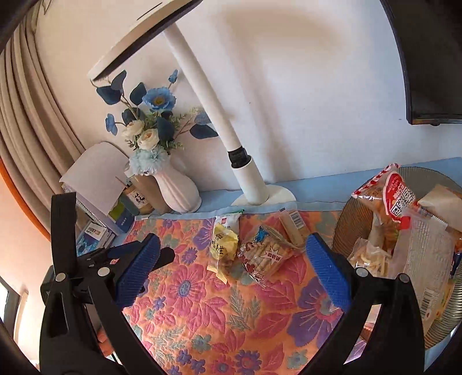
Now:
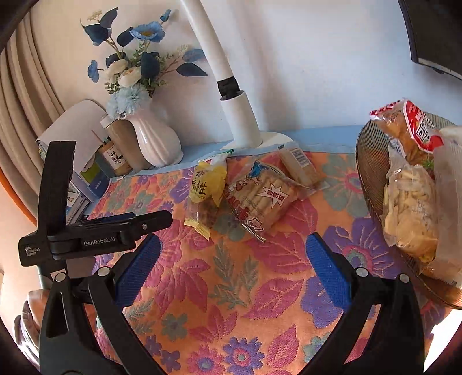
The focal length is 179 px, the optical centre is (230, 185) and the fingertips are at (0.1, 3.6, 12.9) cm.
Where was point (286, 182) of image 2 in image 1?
[282, 245]
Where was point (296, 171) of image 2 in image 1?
[292, 233]
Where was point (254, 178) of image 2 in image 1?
[258, 243]
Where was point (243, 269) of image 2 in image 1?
[250, 305]
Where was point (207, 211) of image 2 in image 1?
[225, 263]
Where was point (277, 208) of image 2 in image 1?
[275, 264]
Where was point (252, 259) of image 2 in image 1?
[256, 298]
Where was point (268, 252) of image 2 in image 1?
[268, 294]
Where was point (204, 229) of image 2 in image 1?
[223, 276]
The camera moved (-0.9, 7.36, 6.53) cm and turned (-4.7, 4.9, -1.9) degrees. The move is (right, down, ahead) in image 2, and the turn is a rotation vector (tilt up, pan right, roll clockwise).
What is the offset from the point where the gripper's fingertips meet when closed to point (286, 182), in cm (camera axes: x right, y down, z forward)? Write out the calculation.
In image 1: (282, 245)
Lens distortion: too large to triangulate
Depth by eye: about 18.9 cm
Right of the camera: about 6.1 cm
Down from the camera: about -0.3 cm
Offset = (right, down, depth) - fingertips = (6.1, -0.3, 18.9) - (0.1, 3.6, 12.9) = (6.0, -3.9, 6.0) cm
Is that point where the fingertips would close? no
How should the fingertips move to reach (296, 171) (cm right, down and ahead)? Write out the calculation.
In image 1: (292, 233)
Lens distortion: too large to triangulate
Depth by eye: about 21.2 cm
Right of the camera: about 8.2 cm
Down from the camera: about -1.7 cm
Offset = (right, down, depth) - fingertips = (8.2, -1.7, 21.2) - (0.1, 3.6, 12.9) = (8.1, -5.3, 8.3) cm
Is that point where the fingertips would close? no
